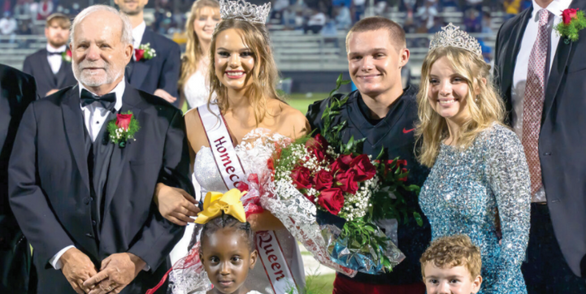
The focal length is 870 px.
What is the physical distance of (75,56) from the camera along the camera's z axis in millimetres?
3376

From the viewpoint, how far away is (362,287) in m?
3.53

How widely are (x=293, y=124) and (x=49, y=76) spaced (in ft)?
11.4

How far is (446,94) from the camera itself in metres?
3.25

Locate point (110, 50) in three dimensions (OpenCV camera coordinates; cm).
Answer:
(-71, -37, 335)

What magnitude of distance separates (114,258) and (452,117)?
4.58 ft

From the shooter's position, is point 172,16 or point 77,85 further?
point 172,16

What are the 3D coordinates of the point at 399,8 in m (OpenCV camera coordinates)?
(2.64, -3.44, 21.64)

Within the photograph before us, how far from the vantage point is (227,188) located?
3492 mm

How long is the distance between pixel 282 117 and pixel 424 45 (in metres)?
17.7

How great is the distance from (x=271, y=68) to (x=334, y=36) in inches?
707

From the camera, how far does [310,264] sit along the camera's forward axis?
21.1 ft

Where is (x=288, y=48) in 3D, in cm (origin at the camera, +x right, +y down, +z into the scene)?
(-10, -243, 2136)

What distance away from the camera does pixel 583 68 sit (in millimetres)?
3347

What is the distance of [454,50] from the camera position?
328 cm

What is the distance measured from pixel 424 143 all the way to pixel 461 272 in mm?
518

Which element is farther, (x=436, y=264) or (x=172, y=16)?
(x=172, y=16)

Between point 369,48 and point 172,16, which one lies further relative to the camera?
point 172,16

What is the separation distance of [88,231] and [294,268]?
2.77 ft

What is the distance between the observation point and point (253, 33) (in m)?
3.46

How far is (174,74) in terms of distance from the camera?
6.12m
